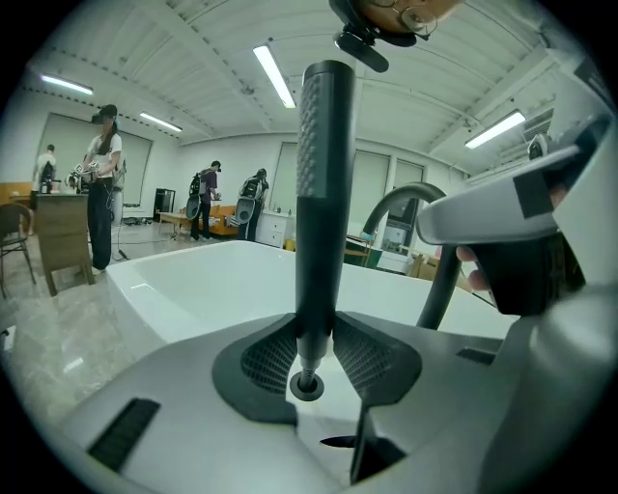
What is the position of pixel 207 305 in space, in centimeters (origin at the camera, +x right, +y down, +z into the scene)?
(-46.1, 26.9, 54.2)

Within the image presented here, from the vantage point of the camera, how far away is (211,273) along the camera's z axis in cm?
59.2

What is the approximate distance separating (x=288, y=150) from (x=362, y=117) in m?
1.750

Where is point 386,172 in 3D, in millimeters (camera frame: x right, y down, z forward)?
(1640, -1580, 2760)

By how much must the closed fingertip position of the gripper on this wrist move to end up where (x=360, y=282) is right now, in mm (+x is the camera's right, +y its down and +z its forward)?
(253, 142, 621)

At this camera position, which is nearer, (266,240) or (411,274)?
(411,274)

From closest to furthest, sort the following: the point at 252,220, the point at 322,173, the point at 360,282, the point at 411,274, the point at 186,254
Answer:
the point at 322,173 → the point at 186,254 → the point at 360,282 → the point at 411,274 → the point at 252,220

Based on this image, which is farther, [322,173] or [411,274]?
[411,274]

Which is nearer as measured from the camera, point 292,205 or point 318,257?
point 318,257

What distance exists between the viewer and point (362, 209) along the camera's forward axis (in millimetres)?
2959

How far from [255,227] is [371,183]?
8.279 ft

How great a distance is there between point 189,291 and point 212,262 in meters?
0.175

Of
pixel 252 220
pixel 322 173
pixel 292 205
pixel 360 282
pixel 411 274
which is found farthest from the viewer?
pixel 292 205

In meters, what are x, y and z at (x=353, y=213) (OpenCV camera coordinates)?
(0.917, -0.670, 3.001)

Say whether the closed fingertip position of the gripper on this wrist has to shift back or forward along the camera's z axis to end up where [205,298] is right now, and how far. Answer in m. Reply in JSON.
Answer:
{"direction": "forward", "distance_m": 0.426}

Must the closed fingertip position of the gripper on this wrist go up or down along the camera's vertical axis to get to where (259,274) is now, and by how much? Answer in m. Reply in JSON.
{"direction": "down", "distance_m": 0.119}

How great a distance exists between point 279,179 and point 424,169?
3.309 metres

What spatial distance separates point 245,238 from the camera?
2.502 meters

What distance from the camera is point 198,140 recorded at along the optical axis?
120.21 inches

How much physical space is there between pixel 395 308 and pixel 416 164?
3.421 m

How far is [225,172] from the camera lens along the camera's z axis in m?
3.200

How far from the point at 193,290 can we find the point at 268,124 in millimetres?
3564

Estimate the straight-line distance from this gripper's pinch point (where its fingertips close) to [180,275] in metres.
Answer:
0.586

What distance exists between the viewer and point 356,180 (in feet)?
9.491

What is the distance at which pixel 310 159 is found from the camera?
0.249 feet

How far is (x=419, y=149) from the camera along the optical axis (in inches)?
90.93

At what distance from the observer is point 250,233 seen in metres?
2.541
